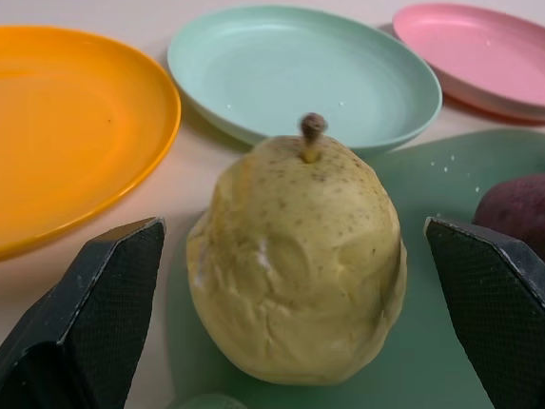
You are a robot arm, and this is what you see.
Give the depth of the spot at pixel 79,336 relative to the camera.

5.9 centimeters

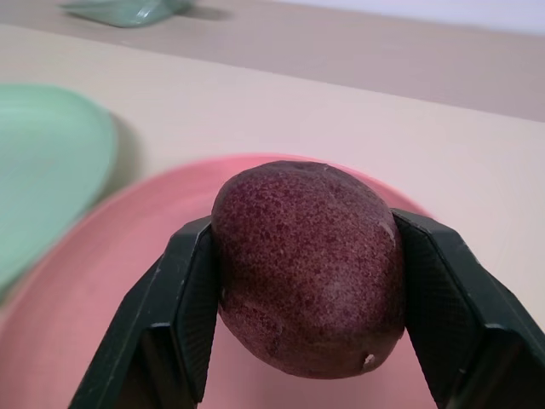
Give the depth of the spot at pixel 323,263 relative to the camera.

7.2 centimeters

